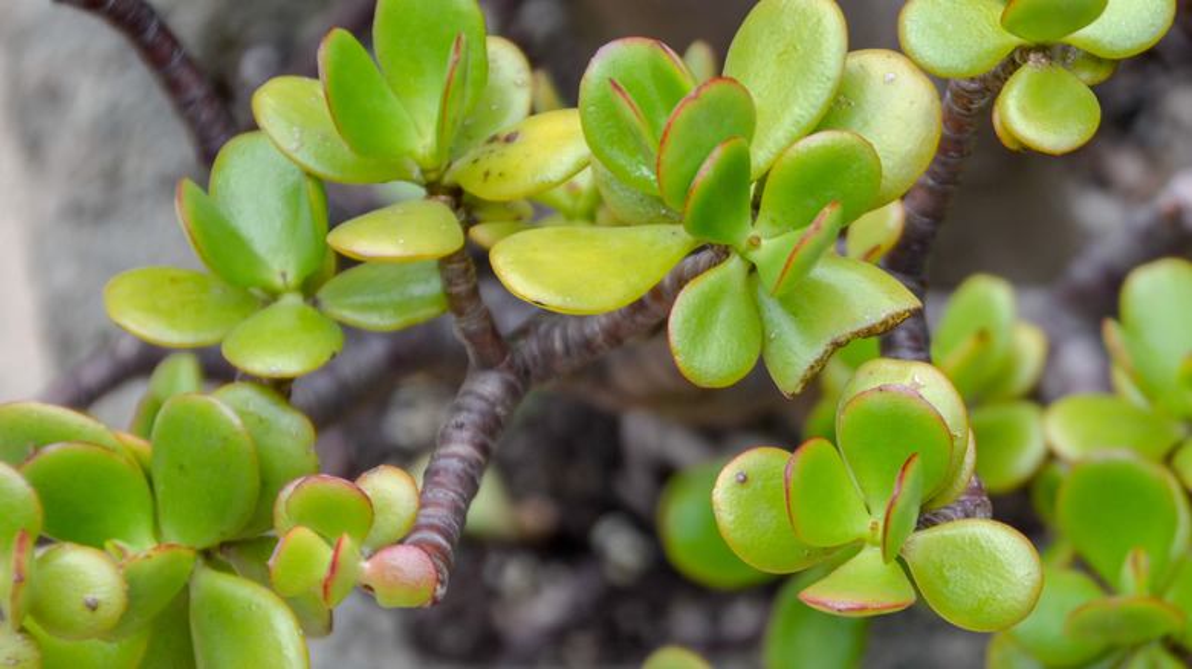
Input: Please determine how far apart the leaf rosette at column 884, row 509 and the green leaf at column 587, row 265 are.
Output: 7.8 cm
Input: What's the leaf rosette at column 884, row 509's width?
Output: 6.1 cm
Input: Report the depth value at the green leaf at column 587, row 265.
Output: 25.6 cm
